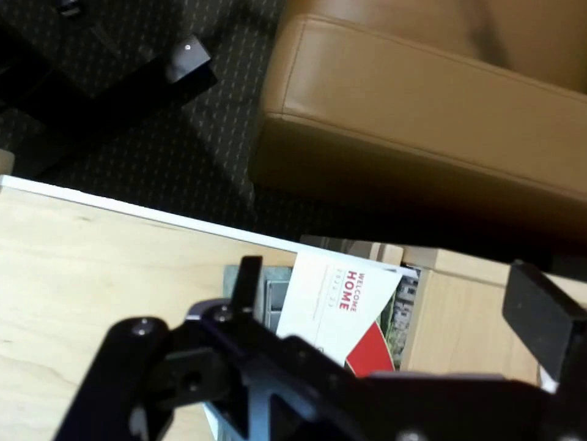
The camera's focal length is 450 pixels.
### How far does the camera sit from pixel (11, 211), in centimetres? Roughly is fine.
36 cm.

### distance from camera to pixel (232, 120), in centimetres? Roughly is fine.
105 cm.

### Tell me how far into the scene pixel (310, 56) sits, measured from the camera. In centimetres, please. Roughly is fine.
40 cm.

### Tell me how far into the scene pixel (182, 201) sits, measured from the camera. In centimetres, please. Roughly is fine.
104 cm.

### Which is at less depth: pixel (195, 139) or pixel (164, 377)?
Pixel (164, 377).

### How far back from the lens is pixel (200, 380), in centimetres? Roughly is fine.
11 cm.

